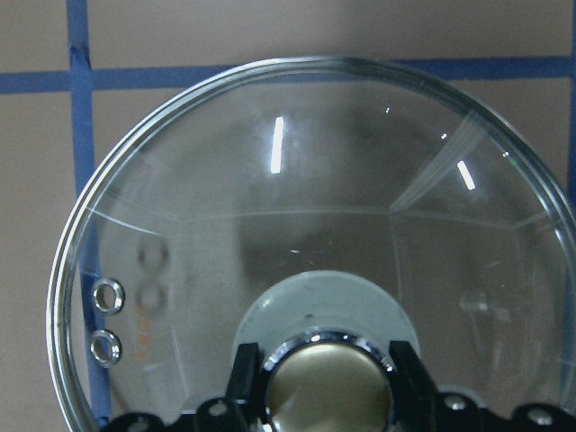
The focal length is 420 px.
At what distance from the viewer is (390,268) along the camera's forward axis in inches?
8.12

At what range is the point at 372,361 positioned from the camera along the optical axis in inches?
5.14

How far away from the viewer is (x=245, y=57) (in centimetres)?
19.8

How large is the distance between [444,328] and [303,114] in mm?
127

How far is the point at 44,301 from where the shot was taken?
21.1 centimetres

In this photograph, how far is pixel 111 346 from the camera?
0.211 m

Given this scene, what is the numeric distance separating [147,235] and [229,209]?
43 mm

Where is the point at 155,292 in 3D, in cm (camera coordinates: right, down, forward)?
(-6.8, 3.8, 20.8)

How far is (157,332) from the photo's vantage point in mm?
210

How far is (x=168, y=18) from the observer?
196 mm

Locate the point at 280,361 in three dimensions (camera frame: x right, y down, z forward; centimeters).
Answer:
(-0.4, 4.6, 13.2)

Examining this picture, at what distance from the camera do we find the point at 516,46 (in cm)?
19.7

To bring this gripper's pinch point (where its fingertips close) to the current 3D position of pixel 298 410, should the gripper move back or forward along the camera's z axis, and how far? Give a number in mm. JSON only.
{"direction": "back", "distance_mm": 30}

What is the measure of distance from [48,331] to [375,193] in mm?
164

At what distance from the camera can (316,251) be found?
206 mm

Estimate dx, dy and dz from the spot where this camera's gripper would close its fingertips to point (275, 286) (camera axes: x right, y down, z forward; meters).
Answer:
(-0.018, -0.031, 0.000)

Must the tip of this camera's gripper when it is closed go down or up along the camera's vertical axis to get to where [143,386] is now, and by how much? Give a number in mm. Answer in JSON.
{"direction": "down", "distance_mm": 30}

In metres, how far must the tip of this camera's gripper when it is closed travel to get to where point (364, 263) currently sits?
0.062

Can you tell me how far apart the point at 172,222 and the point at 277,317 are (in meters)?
0.082

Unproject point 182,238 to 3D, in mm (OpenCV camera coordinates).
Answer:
(-54, 12, 206)

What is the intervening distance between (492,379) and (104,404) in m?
0.200

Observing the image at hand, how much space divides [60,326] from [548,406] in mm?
190
